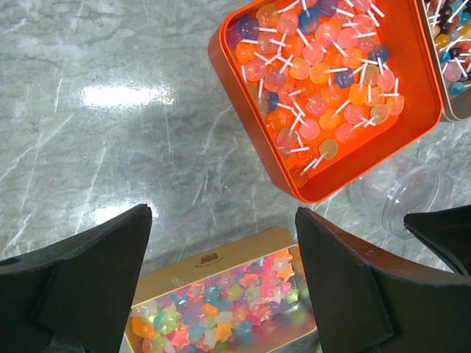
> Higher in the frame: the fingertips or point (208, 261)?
The fingertips.
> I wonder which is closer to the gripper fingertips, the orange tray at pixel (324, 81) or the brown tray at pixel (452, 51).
The orange tray.
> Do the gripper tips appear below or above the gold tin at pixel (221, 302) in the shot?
Above.
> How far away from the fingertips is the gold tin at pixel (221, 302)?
Approximately 21.3 centimetres.
